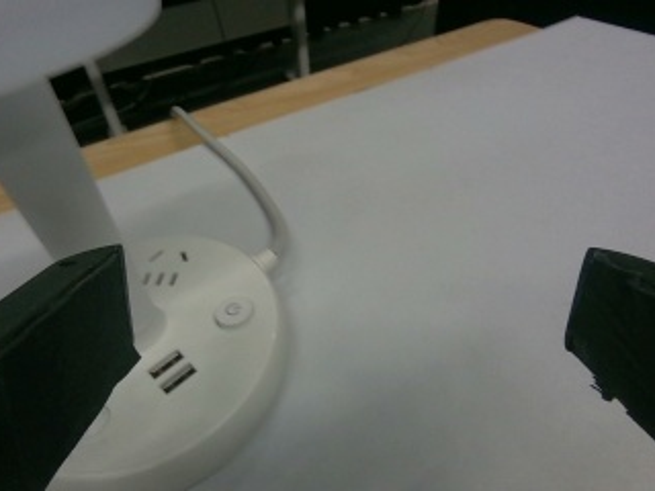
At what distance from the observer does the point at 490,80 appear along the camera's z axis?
1.252ft

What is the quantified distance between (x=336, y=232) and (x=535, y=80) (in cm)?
24.5

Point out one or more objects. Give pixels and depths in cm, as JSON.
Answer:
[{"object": "power button", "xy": [234, 314], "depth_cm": 17.9}]

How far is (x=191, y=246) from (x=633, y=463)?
7.71 inches

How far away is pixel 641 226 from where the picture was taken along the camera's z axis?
24.8 cm

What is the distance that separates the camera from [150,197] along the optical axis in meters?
0.29

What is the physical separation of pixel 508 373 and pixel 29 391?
177 mm

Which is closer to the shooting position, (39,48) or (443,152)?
(39,48)

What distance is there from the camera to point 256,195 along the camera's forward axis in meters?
0.28

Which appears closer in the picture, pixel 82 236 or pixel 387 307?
pixel 82 236

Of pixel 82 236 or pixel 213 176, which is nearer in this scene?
pixel 82 236

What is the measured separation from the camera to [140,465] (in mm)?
141

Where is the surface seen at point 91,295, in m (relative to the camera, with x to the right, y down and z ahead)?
(-0.040, 0.009, 0.074)

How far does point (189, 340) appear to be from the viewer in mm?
172

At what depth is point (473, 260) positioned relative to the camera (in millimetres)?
236

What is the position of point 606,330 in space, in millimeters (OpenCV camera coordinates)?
(49, 15, 80)

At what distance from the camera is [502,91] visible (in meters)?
0.37

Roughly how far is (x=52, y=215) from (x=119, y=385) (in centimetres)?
6.9
